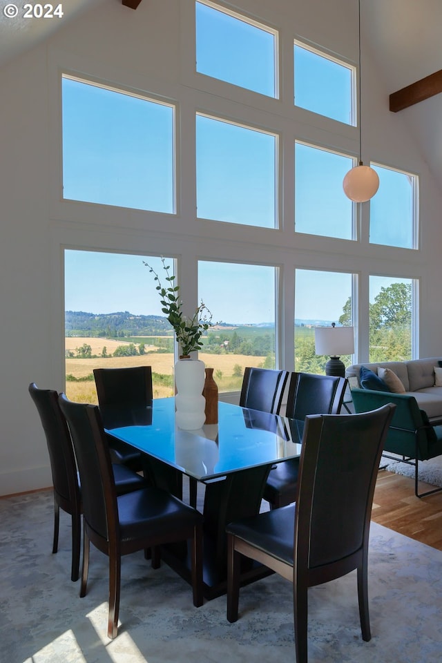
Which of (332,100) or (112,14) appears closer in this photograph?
(112,14)

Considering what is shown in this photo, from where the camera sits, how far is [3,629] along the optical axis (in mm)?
1955

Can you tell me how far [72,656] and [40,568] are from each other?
0.79 meters

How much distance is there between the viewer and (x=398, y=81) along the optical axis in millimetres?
6363

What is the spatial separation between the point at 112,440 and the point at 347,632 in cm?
193

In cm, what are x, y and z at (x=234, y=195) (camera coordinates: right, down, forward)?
(15, -149, 502)

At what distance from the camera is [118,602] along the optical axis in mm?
1889

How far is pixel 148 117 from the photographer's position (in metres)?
4.46

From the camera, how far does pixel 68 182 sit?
400 centimetres

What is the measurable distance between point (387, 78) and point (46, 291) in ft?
18.3

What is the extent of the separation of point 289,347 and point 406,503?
93.0 inches

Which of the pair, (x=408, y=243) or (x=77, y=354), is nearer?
(x=77, y=354)

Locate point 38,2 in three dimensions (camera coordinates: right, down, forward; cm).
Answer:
(-113, -204, 284)

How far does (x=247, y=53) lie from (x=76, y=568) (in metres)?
5.22

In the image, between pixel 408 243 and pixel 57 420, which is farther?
pixel 408 243

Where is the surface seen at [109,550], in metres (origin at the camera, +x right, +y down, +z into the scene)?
(-0.46, 0.90, 1.88)

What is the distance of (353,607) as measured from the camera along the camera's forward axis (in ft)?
6.96

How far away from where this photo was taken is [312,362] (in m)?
5.72

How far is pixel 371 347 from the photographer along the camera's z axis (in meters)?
6.40

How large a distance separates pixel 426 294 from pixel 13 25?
6.34m

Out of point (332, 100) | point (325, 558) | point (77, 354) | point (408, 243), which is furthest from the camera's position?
point (408, 243)

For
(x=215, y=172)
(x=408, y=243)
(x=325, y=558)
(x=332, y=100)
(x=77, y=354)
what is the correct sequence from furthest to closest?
(x=408, y=243) → (x=332, y=100) → (x=215, y=172) → (x=77, y=354) → (x=325, y=558)

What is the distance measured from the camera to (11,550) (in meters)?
2.66
